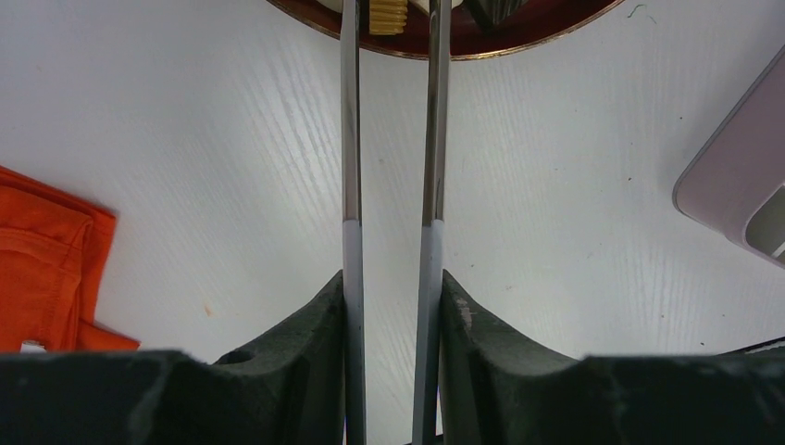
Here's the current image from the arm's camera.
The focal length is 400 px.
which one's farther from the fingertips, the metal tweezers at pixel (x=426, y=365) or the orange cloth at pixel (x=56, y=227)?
orange cloth
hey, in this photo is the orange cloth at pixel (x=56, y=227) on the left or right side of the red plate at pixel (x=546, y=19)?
left
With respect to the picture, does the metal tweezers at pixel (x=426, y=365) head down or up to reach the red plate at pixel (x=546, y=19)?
up
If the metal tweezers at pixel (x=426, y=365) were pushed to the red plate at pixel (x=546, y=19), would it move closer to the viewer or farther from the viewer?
farther
